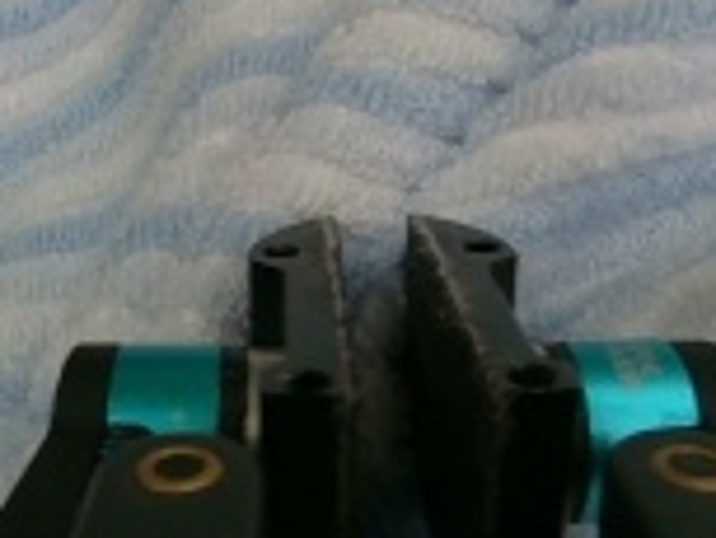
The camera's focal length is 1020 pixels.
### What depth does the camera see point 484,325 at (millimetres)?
About 84mm from the camera.

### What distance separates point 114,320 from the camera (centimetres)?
About 10.9cm from the camera.

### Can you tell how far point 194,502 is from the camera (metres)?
About 0.065m from the camera.

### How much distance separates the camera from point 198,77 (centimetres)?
Close to 12.7cm.

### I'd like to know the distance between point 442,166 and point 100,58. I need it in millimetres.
Just about 54mm.

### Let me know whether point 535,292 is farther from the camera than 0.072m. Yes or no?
Yes.

